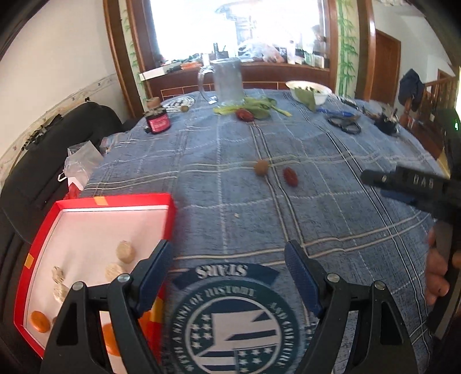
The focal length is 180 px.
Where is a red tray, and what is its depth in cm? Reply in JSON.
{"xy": [115, 199], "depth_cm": 21.5}
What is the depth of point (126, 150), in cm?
35.5
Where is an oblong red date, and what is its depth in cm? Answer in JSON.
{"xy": [290, 177], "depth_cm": 23.2}
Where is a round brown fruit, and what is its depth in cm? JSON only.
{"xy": [261, 168], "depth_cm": 24.8}
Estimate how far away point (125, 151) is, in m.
0.35
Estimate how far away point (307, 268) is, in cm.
7.9
